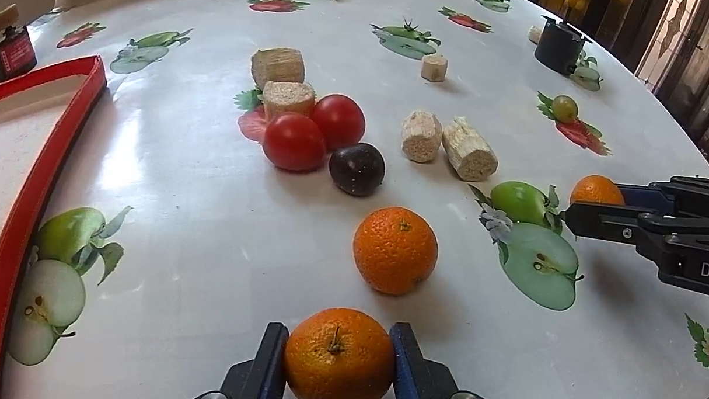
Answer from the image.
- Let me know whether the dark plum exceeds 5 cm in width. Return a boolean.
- False
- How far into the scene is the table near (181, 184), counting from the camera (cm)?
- Close to 18.4 cm.
